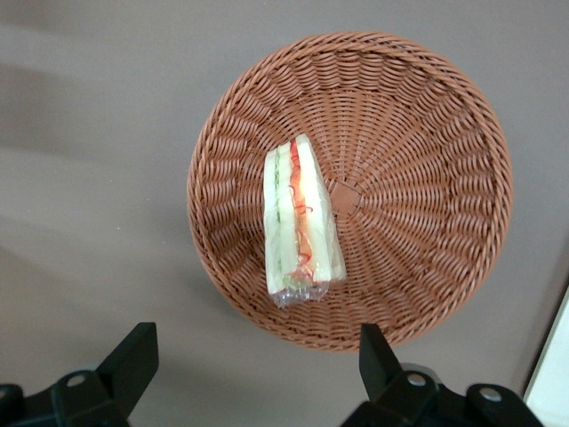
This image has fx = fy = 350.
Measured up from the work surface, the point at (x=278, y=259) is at 11.5 centimetres.
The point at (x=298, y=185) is 7.7 centimetres above the work surface.
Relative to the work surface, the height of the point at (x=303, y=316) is 3.4 centimetres.
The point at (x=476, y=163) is 4.3 centimetres above the work surface.
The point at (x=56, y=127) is 0.0 centimetres above the work surface.
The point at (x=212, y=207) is 3.9 centimetres above the work surface.
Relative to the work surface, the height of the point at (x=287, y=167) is 6.1 centimetres.
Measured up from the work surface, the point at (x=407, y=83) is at 3.6 centimetres.
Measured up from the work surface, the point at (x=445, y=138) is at 2.3 centimetres.
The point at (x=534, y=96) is 0.0 centimetres above the work surface.
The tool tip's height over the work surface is 21.6 centimetres.
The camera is 36.9 centimetres above the work surface.
